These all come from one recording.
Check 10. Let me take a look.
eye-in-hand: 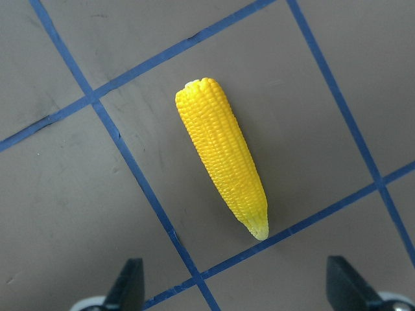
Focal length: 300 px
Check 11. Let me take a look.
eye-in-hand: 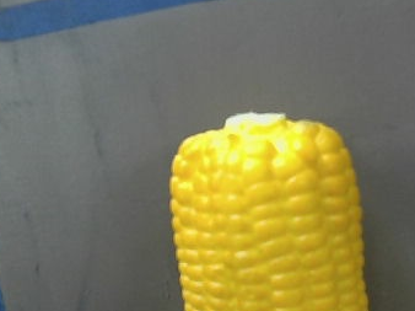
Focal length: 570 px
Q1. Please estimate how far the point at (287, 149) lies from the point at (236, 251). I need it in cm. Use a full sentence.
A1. Between the point at (287, 149) and the point at (236, 251), the distance is 2.8 centimeters.

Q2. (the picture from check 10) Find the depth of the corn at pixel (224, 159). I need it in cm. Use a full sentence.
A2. The z-distance from the camera to the corn at pixel (224, 159) is 29.7 centimeters.

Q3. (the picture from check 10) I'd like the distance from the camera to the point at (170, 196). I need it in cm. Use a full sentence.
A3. The range from the camera to the point at (170, 196) is 34.3 centimeters.

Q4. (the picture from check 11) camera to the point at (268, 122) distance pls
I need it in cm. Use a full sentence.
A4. The distance between the lens and the point at (268, 122) is 14.6 centimeters.

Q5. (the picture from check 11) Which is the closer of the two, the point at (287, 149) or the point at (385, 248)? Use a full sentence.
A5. Between the point at (287, 149) and the point at (385, 248), the one closer to the camera is the point at (287, 149).

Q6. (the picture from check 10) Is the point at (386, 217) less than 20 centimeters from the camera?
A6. No

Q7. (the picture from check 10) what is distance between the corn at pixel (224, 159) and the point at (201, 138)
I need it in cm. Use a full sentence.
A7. The estimated distance from the point at (201, 138) to the corn at pixel (224, 159) is 3.0 centimeters.

